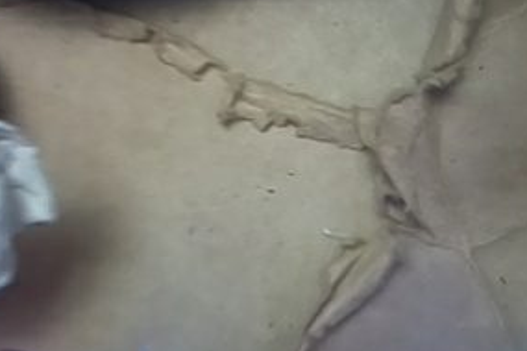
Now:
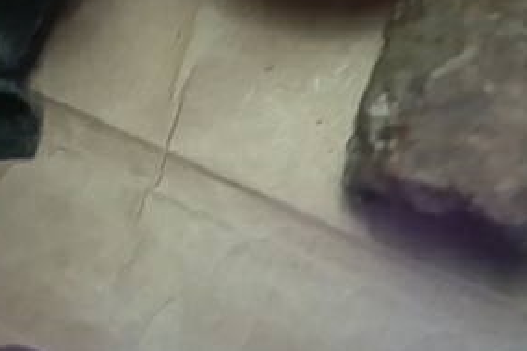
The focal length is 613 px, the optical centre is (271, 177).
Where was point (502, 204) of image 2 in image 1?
out of view
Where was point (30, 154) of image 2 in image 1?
out of view
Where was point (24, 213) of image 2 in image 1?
out of view
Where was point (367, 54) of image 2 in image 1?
out of view
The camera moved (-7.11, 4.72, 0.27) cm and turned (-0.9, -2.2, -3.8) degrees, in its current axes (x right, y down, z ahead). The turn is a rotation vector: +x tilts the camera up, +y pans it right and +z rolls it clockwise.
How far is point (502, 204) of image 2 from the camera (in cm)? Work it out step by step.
Same point in image 1: out of view, so can't triangulate
Depth by eye ≈ 6.7 cm
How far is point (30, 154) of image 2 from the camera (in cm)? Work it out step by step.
Same point in image 1: out of view, so can't triangulate
Depth by eye ≈ 9.6 cm
